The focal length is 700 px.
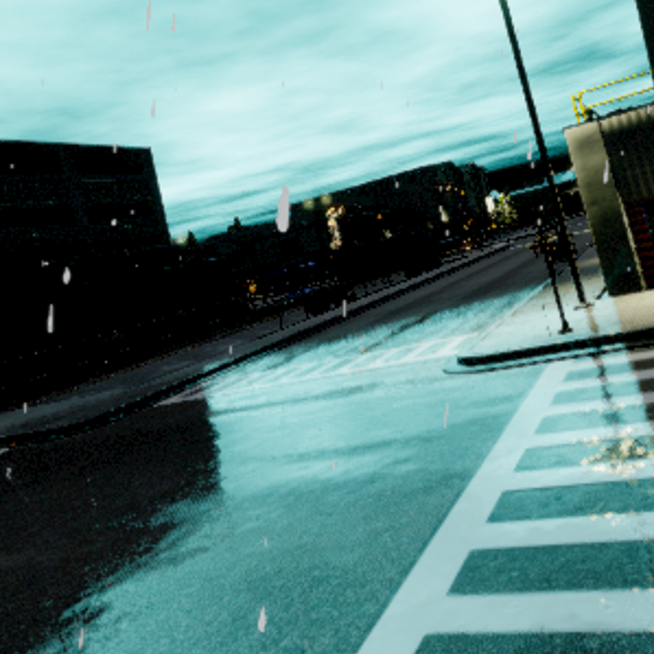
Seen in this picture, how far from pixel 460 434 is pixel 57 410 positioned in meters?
19.4

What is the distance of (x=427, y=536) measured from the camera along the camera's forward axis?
807 centimetres

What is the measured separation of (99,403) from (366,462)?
16.5 metres

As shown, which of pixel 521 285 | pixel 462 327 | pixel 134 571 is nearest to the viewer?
pixel 134 571

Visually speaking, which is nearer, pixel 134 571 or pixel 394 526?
pixel 394 526

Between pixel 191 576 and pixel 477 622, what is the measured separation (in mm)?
3884

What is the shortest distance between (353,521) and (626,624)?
4.01 m

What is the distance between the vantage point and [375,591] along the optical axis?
7.23m

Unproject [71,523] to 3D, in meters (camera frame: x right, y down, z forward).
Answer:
(-4.08, 3.02, 12.51)

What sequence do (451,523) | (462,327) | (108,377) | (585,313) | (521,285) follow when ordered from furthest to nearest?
(108,377) → (521,285) → (462,327) → (585,313) → (451,523)

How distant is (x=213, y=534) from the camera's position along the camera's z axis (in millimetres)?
10068

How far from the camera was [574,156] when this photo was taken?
61.5 feet

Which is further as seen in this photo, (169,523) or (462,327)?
(462,327)

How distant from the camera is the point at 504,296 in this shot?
93.8 ft

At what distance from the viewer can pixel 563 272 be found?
2939cm

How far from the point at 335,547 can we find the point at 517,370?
7.48 m

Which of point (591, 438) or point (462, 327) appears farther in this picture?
point (462, 327)

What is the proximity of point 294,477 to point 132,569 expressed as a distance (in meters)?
2.81

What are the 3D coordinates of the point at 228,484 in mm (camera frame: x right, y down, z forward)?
(-1541, 2420, 12248)

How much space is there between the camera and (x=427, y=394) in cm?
1475

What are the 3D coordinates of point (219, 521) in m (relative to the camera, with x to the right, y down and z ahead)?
(-1.43, 2.56, 10.52)

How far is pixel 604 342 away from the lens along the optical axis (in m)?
14.4

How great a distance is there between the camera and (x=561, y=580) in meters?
6.43
